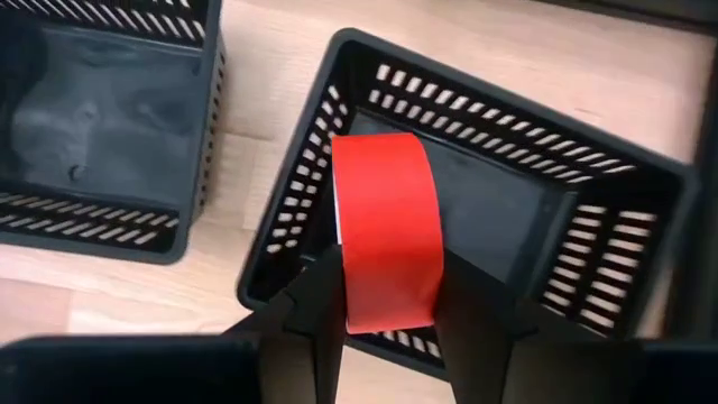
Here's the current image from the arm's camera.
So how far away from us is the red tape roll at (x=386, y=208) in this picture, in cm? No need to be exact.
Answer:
9 cm
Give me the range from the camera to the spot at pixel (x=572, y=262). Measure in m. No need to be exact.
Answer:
0.18 m
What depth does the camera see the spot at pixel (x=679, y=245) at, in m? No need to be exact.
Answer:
0.20 m
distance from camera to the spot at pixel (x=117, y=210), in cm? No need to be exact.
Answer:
18 cm
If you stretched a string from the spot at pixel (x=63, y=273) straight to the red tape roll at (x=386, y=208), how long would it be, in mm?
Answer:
190 mm
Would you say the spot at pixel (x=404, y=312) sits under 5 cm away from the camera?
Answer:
No
